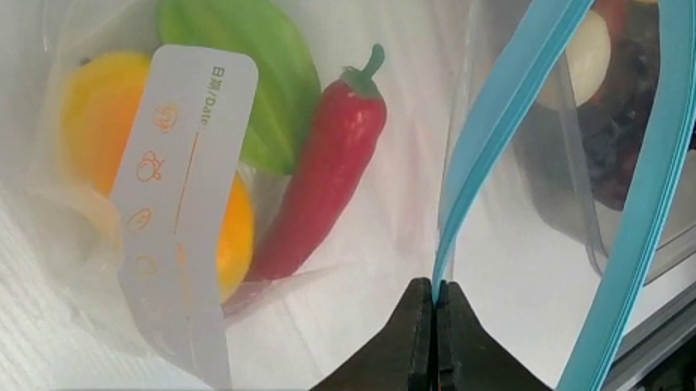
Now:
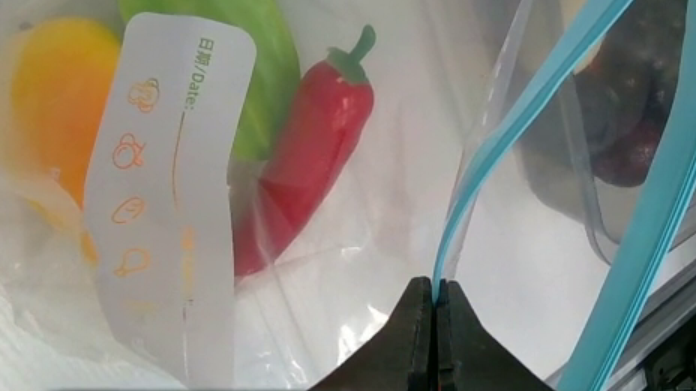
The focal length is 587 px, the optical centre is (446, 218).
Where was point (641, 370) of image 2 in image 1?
[641, 388]
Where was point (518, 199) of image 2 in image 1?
[526, 220]
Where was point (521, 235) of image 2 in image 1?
[528, 254]
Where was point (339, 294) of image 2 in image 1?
[358, 304]
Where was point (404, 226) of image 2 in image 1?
[419, 243]
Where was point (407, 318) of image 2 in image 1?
on the gripper
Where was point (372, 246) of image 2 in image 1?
[390, 260]
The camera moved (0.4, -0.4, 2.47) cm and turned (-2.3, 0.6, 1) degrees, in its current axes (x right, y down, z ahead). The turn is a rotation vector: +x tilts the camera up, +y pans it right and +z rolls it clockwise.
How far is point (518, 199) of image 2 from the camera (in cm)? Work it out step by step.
Match in image 1: (526, 220)
Lens distortion: small
Without the rotation = (526, 220) rotated by (2.3, -0.6, -1) degrees = (520, 195)
Shift in y = 195 - 199 = -4 px, too small to triangulate
Depth ≈ 39.3 cm
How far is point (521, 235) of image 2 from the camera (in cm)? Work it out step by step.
Match in image 1: (528, 254)
Lens distortion: small
Without the rotation = (528, 254) rotated by (2.3, -0.6, -1) degrees = (522, 229)
Shift in y = 229 - 235 = -6 px, too small to triangulate
Depth ≈ 40.1 cm
